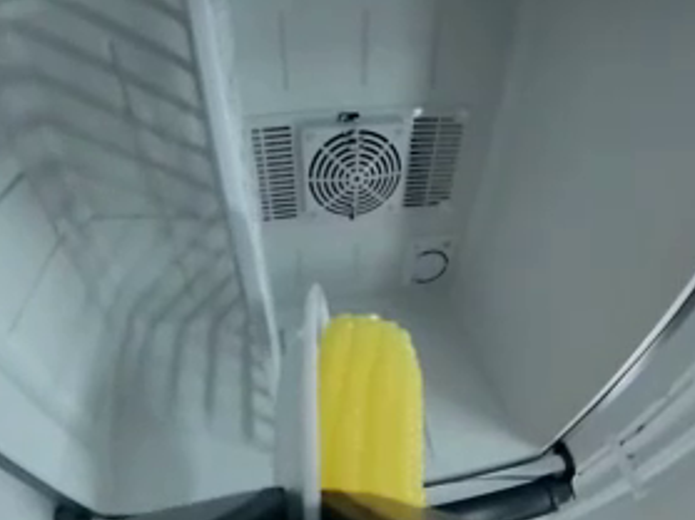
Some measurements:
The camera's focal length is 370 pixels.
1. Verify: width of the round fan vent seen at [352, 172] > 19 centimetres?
No
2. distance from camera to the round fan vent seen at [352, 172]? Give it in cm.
30.8
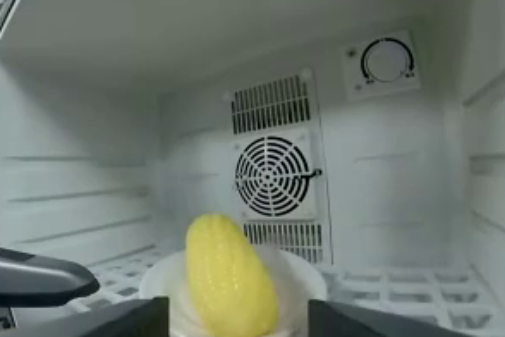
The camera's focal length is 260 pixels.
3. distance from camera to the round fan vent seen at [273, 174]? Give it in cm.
25.7
